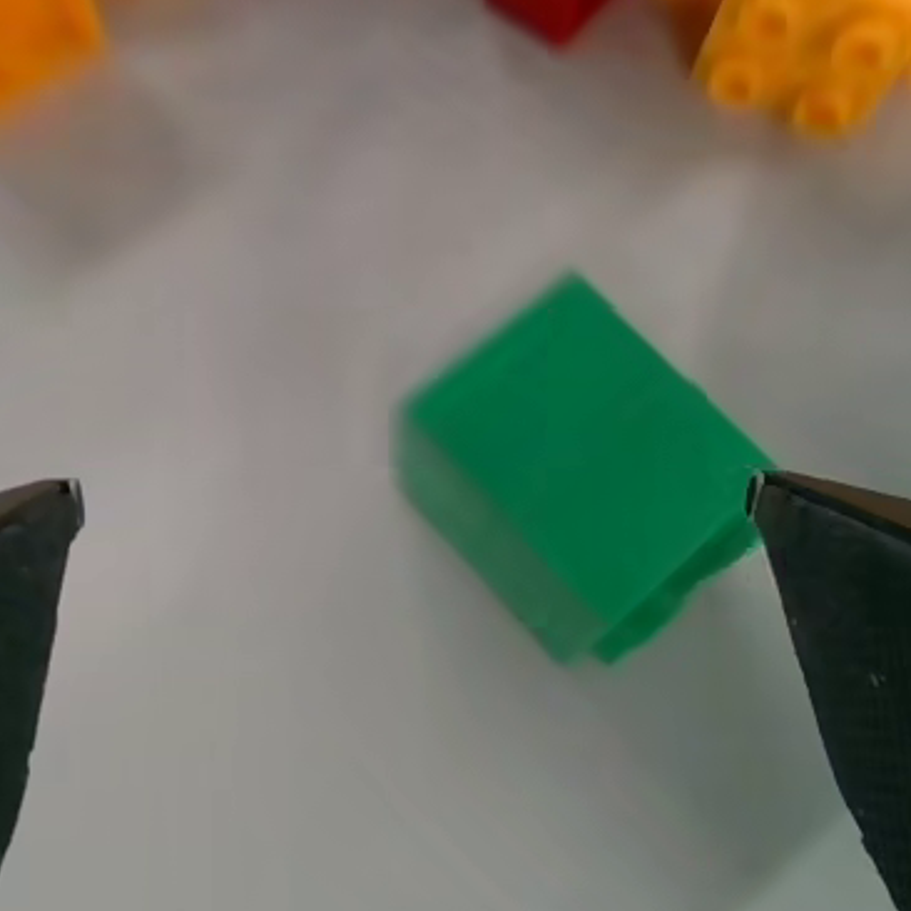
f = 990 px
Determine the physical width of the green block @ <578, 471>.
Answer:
For the green block @ <578, 471>, the width is 4.3cm.
